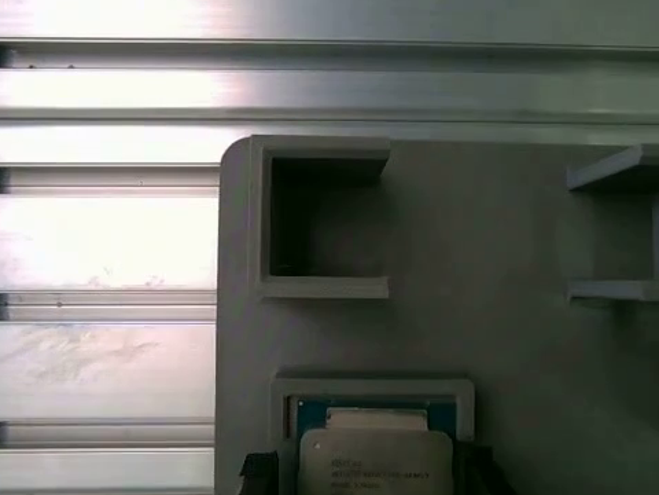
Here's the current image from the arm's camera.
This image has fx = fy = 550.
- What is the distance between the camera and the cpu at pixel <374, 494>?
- about 14.6 cm
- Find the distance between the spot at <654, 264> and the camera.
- about 16.7 cm
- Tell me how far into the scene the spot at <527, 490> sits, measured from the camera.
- about 16.4 cm
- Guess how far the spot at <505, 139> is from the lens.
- about 17.6 cm
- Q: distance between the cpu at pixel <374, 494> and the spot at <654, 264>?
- about 11.0 cm
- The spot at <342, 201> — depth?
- about 16.7 cm
